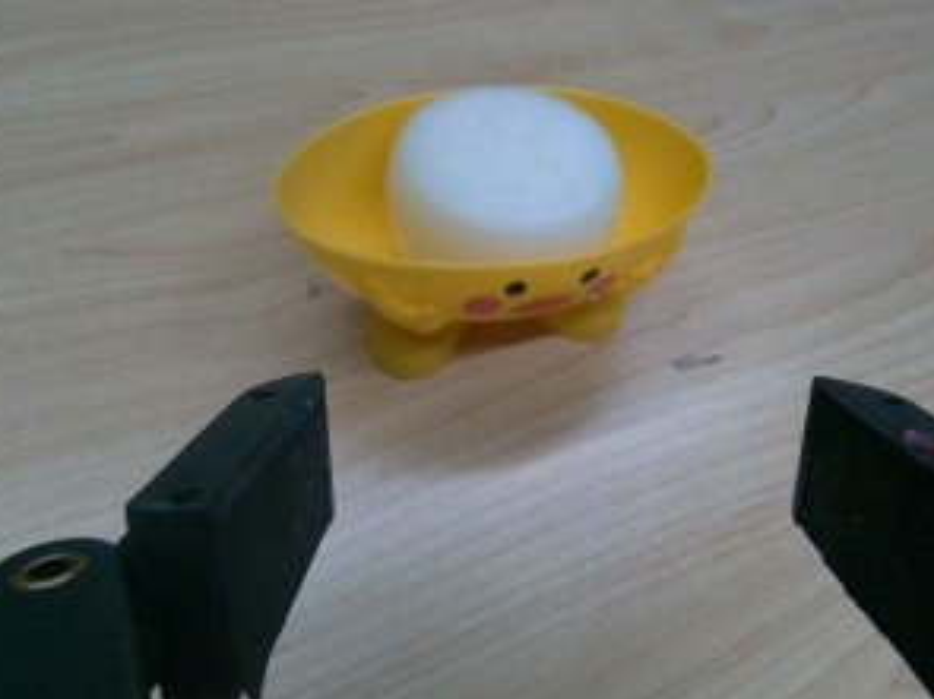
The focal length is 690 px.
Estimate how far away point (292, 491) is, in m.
0.084
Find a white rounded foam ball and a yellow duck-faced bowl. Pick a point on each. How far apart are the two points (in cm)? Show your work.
White rounded foam ball: pixel (504, 172), depth: about 17.9 cm
Yellow duck-faced bowl: pixel (451, 289), depth: about 17.3 cm
Gap across the image: about 3.4 cm
Depth gap = 17.9 - 17.3 = 0.6 cm
Straight-line distance = sqrt(gap across the image^2 + depth gap^2) = sqrt(3.4^2 + 0.6^2) = 3.5 cm
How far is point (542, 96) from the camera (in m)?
0.202
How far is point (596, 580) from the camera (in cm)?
18.6
